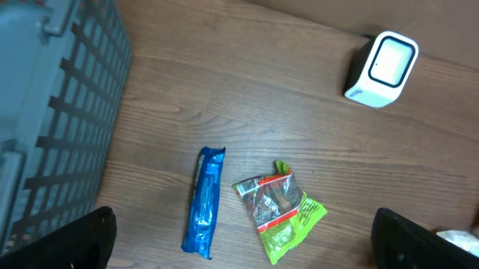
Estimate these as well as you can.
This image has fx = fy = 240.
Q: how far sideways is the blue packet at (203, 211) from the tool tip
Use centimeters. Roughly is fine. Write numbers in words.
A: six centimetres left
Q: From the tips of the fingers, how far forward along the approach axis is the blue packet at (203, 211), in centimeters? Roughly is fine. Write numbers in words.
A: twenty-four centimetres
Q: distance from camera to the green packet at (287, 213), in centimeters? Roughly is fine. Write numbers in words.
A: forty-two centimetres
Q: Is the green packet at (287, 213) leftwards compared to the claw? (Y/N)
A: N
